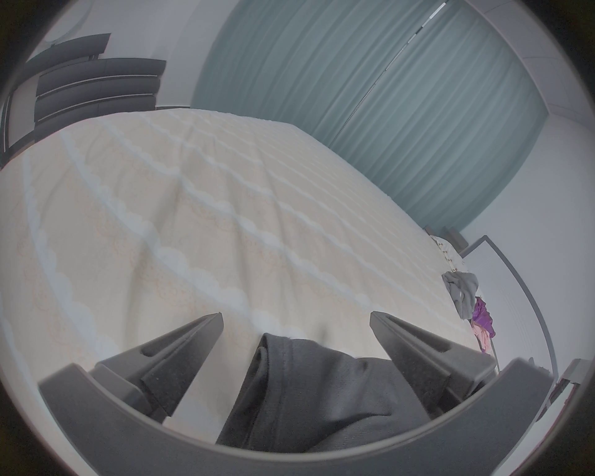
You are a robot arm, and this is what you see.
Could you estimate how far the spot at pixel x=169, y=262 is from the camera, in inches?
3.8

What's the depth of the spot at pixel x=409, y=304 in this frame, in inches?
9.4

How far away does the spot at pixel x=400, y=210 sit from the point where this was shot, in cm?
98.0

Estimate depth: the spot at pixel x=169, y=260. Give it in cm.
9.8

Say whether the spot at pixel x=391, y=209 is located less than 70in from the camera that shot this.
yes

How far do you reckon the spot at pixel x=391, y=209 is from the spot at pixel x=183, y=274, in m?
0.882

